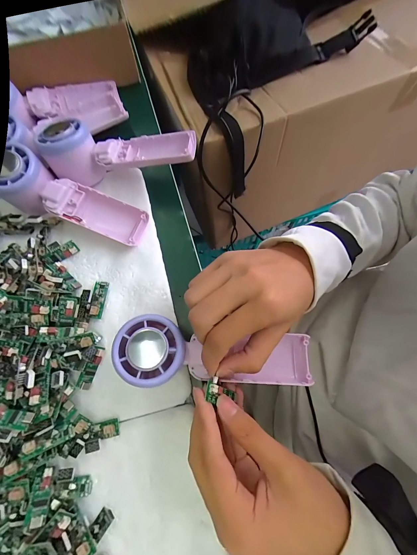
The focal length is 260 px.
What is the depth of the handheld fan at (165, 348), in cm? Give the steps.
Opposite edges: (110, 350), (306, 349)
Real size: about 16.7 cm
Size in pixels = sqrt((306 - 110)^2 + (350 - 349)^2) = 196 px
Distance = focal length * real size / size in pixels = 260 * 16.7 / 196 = 22.2 cm
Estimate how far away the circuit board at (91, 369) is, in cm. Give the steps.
Opposite edges: (96, 345), (83, 389)
Real size: about 4.3 cm
Size in pixels = sqrt((96 - 83)^2 + (389 - 345)^2) = 46 px
Distance = focal length * real size / size in pixels = 260 * 4.3 / 46 = 24.3 cm
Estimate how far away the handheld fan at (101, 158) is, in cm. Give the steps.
Opposite edges: (34, 139), (195, 156)
Real size: about 17.3 cm
Size in pixels = sqrt((195 - 34)^2 + (156 - 139)^2) = 162 px
Distance = focal length * real size / size in pixels = 260 * 17.3 / 162 = 27.8 cm
